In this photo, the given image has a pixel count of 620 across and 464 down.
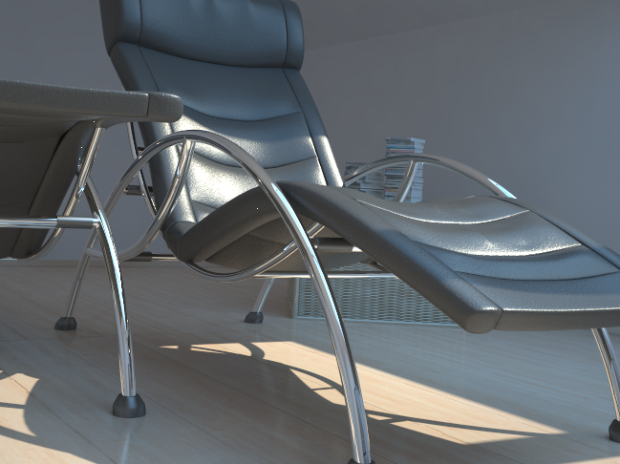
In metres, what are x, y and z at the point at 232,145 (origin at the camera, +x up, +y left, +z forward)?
(0.20, 0.18, 1.97)

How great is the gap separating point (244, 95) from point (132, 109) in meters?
1.40

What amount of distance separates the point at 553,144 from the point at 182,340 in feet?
6.81

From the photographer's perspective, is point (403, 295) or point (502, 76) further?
point (502, 76)

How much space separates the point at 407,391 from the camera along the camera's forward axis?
2.32 metres

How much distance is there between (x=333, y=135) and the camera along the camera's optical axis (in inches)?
215

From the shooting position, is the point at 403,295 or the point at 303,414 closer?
the point at 303,414

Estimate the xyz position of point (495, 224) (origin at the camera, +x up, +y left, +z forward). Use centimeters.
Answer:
(2, -43, 197)

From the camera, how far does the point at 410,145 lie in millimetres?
3703

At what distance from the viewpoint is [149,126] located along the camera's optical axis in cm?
254

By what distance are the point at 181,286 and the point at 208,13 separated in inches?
74.3

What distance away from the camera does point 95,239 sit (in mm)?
2739

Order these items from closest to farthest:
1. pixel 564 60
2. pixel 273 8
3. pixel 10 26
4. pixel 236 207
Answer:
pixel 236 207 < pixel 273 8 < pixel 564 60 < pixel 10 26

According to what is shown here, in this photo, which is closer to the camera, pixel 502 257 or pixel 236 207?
pixel 502 257

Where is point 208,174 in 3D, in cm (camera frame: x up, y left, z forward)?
(18, 31, 256)

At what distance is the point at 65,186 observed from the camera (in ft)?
7.29

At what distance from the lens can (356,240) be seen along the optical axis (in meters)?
1.65

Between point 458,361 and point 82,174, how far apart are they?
1426 millimetres

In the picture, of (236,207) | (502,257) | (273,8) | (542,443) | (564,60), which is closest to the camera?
(502,257)

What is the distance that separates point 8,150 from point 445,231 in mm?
1036

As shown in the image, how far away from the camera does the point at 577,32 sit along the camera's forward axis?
3.89 meters

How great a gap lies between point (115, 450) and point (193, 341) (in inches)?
48.6

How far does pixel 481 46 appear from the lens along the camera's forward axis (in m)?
4.39
